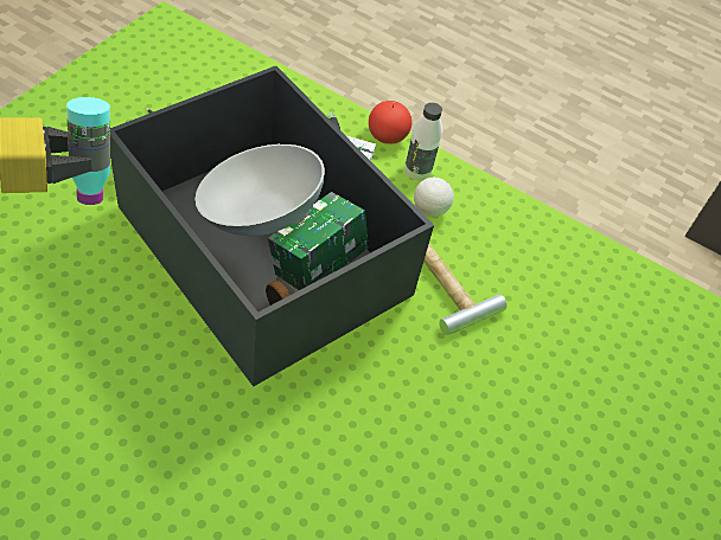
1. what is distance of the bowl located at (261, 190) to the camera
4.2 ft.
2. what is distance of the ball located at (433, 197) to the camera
4.6 ft.
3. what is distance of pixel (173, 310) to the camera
4.2 ft.
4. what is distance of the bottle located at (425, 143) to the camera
4.7 ft.
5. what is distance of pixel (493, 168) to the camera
8.1 ft.
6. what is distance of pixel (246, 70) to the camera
5.3 ft.
